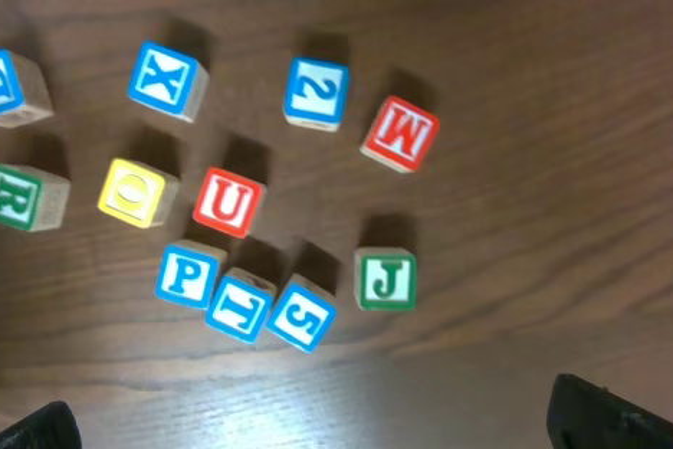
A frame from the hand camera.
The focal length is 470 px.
**How far should the jaws open to grab the blue block near x=304, y=315? Reply in plain English.**
About 3.1 cm, judging by the image.

**Not the length, the width: how wide is the green cube near x=386, y=265? Reply in plain English.**
That'd be about 3.2 cm.

